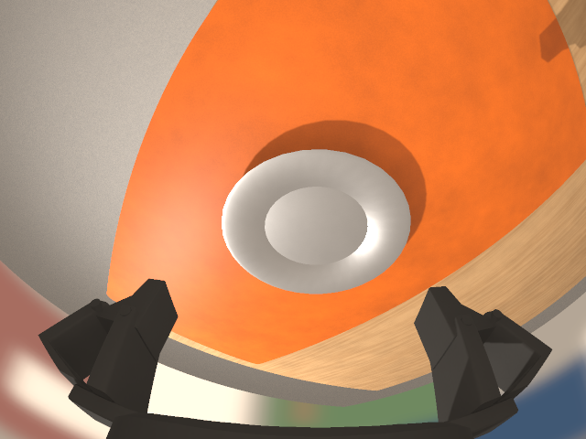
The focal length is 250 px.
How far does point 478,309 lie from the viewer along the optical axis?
11.64 inches

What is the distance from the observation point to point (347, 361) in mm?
416

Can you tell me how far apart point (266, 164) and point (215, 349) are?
0.399 meters

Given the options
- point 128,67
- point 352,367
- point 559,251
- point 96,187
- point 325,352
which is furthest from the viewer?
point 96,187

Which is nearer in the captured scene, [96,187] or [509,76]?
[509,76]

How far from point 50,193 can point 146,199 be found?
1875 millimetres

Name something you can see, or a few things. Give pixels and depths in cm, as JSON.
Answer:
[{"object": "plate", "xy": [316, 221], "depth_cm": 19.7}]

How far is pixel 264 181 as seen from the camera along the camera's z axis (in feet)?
0.549

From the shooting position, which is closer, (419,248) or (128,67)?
(419,248)

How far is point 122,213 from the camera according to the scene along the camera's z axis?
0.691 feet

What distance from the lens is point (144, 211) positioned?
20.7 centimetres

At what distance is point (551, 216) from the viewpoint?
0.179 metres

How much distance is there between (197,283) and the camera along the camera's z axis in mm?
271

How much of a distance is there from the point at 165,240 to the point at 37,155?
5.794ft

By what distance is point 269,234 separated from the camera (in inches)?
8.22

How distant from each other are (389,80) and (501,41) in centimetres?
9.3

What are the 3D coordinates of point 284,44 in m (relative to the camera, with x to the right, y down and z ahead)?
(-0.005, -0.101, 0.121)

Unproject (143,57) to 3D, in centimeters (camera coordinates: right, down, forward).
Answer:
(-59.3, -64.4, 72.6)
